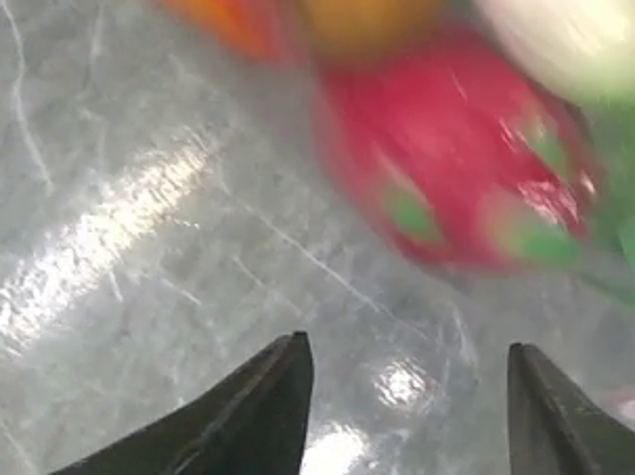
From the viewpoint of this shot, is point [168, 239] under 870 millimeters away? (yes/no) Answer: Yes
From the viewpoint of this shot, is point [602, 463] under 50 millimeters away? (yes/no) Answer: No
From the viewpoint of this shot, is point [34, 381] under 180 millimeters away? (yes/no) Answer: No
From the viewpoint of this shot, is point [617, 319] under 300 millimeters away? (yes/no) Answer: No
